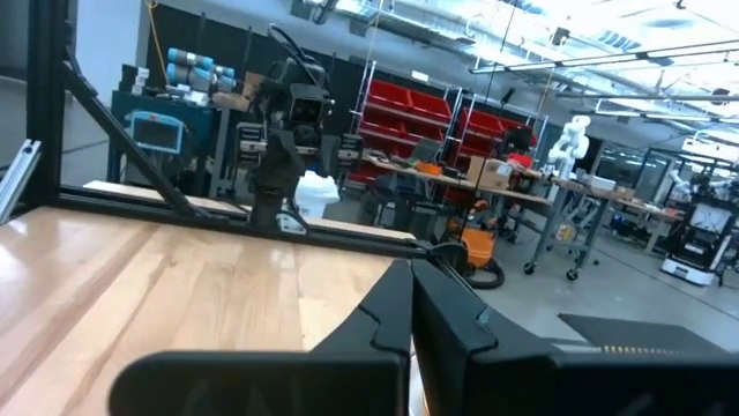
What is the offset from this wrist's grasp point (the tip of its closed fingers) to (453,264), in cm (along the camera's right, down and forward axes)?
(16.9, 9.9, 71.0)

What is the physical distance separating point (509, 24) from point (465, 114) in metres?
1.173

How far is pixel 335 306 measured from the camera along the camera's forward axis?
0.542 m

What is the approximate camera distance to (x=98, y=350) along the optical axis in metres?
0.352

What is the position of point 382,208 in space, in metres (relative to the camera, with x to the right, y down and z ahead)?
(0.095, -0.014, 3.103)

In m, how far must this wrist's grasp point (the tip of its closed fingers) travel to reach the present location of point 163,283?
0.478

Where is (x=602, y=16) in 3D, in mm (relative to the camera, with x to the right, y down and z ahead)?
(2660, -2230, 4265)

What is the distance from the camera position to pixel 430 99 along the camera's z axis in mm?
4426

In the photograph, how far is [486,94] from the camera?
199.87 inches

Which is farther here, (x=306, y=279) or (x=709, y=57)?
(x=709, y=57)

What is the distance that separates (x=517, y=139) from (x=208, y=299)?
452.3 centimetres

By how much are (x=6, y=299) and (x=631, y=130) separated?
6.554m

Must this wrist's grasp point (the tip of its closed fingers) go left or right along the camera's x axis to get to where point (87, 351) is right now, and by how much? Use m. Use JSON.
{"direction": "left", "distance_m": 0.278}

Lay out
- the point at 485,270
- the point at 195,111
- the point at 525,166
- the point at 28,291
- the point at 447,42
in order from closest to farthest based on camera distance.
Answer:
1. the point at 28,291
2. the point at 195,111
3. the point at 485,270
4. the point at 525,166
5. the point at 447,42

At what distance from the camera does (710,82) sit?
4.797m

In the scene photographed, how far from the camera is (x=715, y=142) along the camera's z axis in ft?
15.961

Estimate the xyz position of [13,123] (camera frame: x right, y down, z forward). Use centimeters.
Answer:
(-305.5, -74.4, 316.3)

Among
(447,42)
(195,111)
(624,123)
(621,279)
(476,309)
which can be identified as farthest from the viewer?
(624,123)

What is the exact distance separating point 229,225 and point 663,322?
3.959m

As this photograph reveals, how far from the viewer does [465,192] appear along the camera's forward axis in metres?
3.625

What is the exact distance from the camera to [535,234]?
4650 mm

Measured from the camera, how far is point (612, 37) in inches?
178.11

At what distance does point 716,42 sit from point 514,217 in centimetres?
285.9

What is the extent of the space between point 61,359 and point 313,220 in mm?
559

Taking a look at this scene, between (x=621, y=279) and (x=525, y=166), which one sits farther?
(x=621, y=279)

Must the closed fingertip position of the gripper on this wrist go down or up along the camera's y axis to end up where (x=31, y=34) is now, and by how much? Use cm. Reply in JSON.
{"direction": "up", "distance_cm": 27.5}

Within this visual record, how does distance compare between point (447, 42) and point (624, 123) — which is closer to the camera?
point (447, 42)
